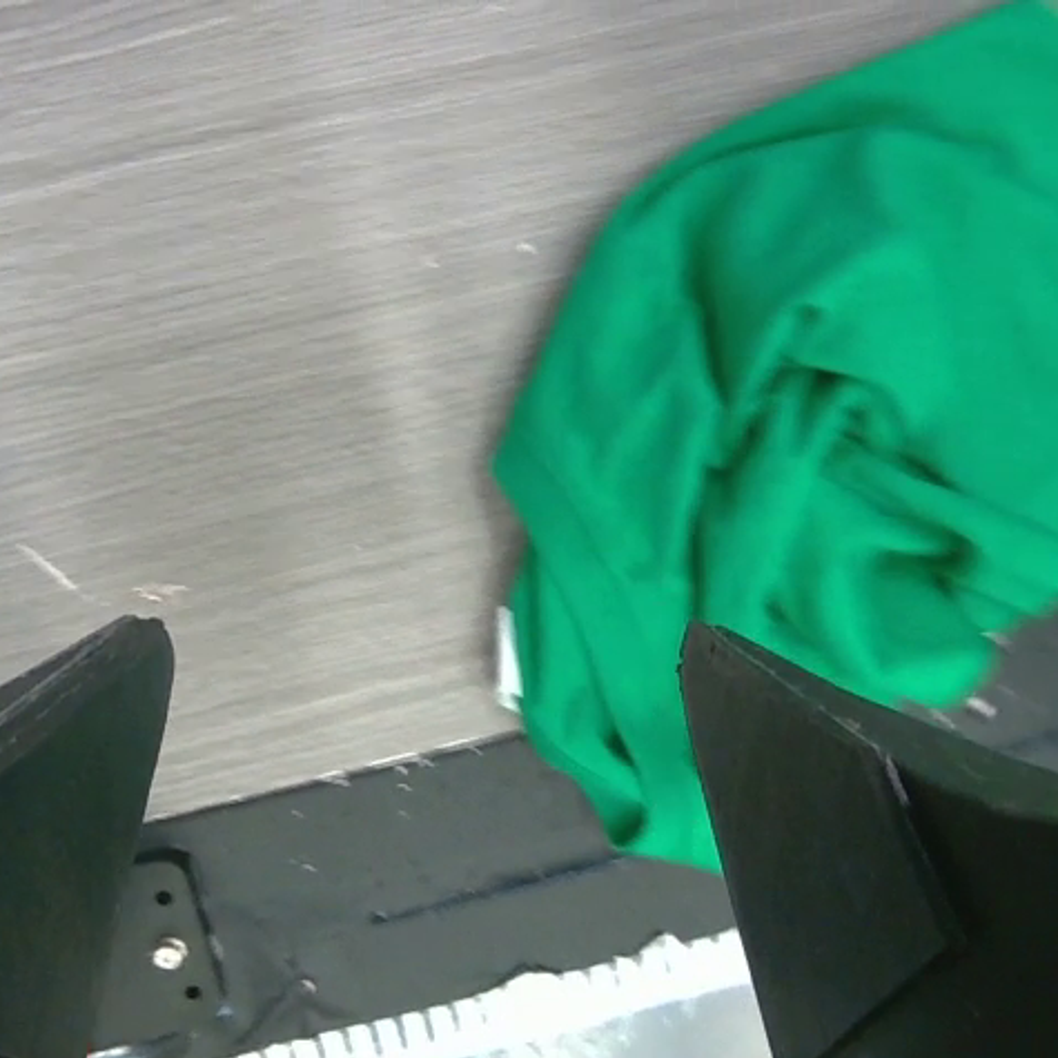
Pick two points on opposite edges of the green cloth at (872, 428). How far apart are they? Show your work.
Real size ≈ 20.7 cm
Opposite edges: (692, 147), (1000, 629)
Apparent size = √((1000 − 692)² + (629 − 147)²) = 572 px
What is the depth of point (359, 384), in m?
0.304
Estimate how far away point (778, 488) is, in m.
0.273
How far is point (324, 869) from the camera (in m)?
0.330
